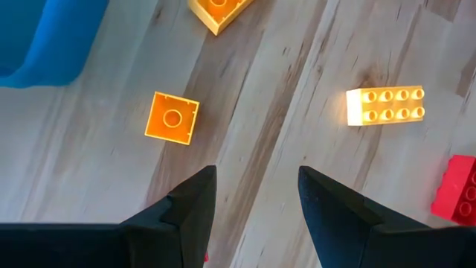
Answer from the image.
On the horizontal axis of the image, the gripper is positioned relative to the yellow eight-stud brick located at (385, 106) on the left.
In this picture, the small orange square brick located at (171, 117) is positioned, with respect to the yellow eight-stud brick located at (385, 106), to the left.
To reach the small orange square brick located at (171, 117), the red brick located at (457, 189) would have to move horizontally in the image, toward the left.
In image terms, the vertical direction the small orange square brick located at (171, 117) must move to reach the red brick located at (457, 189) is down.
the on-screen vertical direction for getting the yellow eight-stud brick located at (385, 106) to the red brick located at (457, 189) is down
